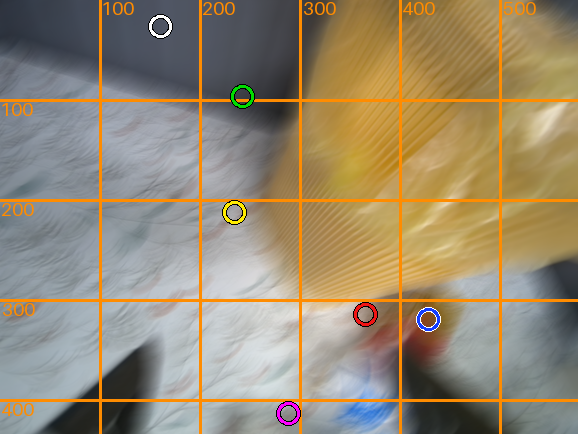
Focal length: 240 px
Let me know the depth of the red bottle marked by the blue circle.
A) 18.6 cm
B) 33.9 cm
B

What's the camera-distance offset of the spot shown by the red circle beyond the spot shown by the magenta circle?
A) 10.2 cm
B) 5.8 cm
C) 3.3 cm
A

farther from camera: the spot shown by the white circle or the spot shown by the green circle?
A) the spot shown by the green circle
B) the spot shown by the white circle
A

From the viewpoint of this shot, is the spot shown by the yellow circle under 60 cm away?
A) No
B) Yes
B

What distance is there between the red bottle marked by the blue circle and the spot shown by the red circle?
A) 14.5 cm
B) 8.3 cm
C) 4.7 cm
B

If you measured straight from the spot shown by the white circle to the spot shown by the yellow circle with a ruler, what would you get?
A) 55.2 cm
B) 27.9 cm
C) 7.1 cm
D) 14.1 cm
B

